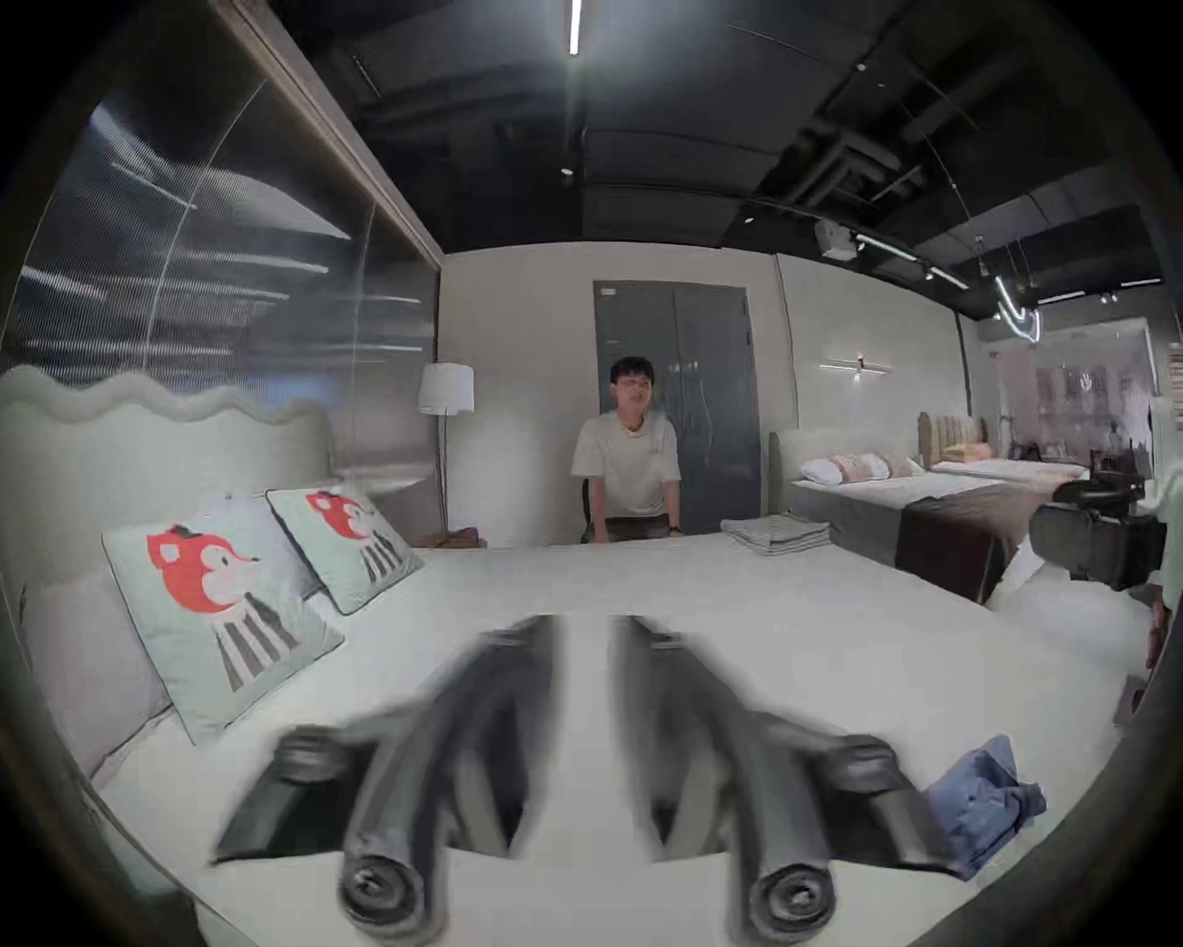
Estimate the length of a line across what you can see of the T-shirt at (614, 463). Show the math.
Physical size ~ 46.2 cm
Endpoints: (572, 463), (678, 463)
Size in the image = 678 - 572 = 106 px
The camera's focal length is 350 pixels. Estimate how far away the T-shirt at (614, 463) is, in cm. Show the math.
Depth = focal length * physical size / size in the image = 350 * 46.2 / 106 = 152.5 cm
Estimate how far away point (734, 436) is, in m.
2.906
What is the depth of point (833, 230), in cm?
260.4
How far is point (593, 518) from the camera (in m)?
1.450
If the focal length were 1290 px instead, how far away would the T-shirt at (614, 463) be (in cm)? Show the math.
Depth = focal length * physical size / size in the image = 1290 * 46.2 / 106 = 562.2 cm
